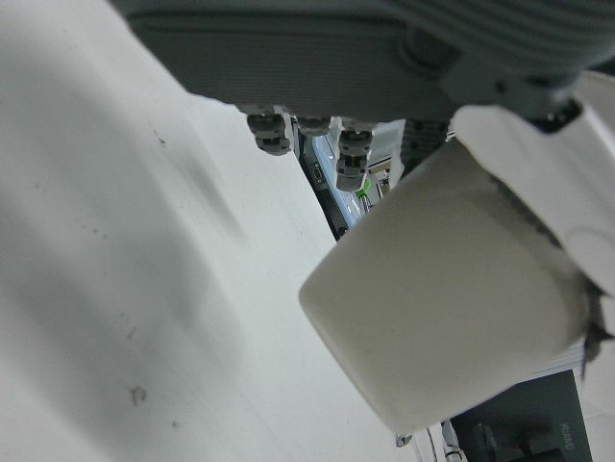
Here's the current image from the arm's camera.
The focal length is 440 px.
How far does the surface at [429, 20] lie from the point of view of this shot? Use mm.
It's 61 mm away.

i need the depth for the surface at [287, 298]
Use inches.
13.9 in from the camera.

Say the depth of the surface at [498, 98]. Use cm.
7.3 cm.

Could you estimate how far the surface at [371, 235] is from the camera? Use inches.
Looks like 4.6 in.

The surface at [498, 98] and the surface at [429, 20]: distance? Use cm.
My estimate is 2.0 cm.

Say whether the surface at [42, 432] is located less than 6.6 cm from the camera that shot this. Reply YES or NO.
NO

